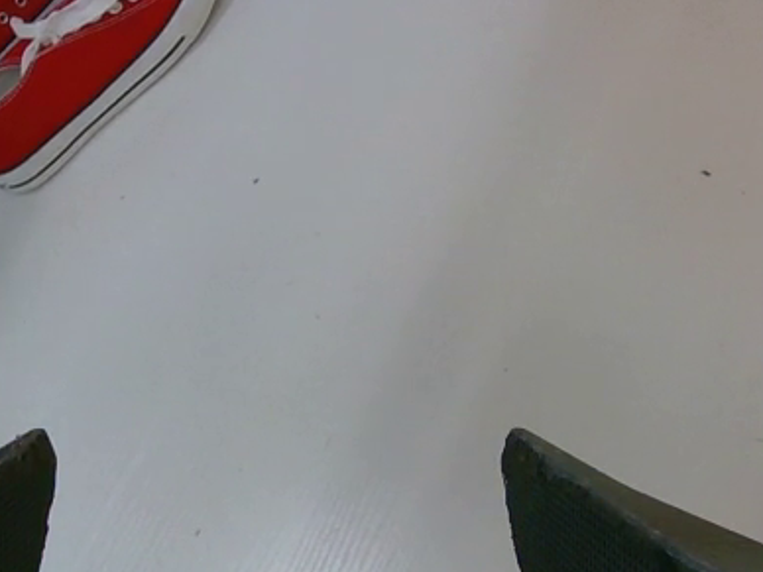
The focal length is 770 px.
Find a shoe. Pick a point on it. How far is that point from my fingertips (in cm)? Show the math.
Where the fingertips would meet: pixel (275, 451), depth ≈ 14.9 cm
Shoe: pixel (117, 36), depth ≈ 52.5 cm
Forward = object depth - fingertip depth = 52.5 - 14.9 = 37.6 cm
Right of the fingertips ≈ -11.4 cm
Down from the fingertips ≈ -23.2 cm
Distance = √(forward² + right² + down²) = √(37.6² + (-11.4)² + (-23.2)²) = 45.6 cm
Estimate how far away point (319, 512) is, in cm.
39.7
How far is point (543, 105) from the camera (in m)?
0.44
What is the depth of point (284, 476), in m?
0.41
